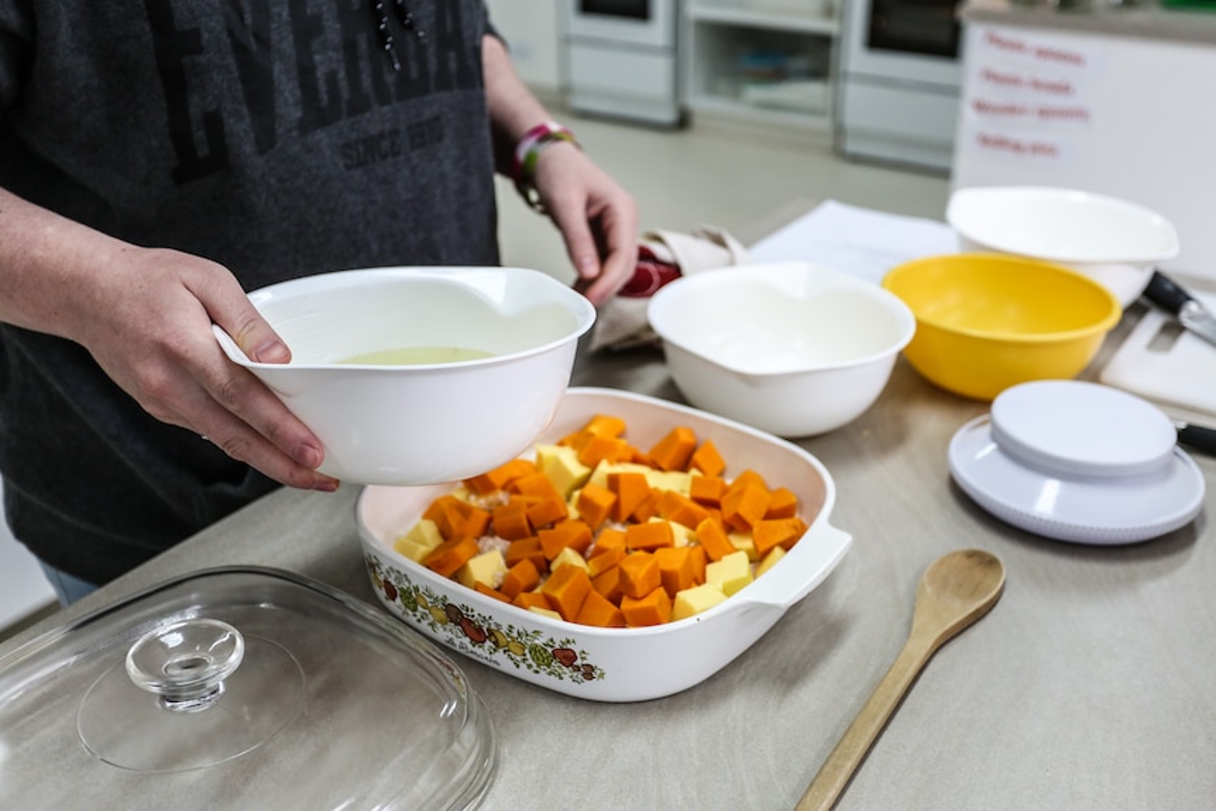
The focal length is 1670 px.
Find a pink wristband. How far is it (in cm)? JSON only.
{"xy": [533, 155], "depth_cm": 131.5}
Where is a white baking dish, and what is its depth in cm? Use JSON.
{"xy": [610, 646], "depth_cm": 91.8}
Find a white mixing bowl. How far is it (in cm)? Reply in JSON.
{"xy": [422, 395], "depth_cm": 88.0}
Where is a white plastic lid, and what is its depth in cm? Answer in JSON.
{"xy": [1077, 466], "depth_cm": 108.7}
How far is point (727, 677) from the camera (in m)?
0.968
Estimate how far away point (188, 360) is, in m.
0.889
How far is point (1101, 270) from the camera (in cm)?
130.7
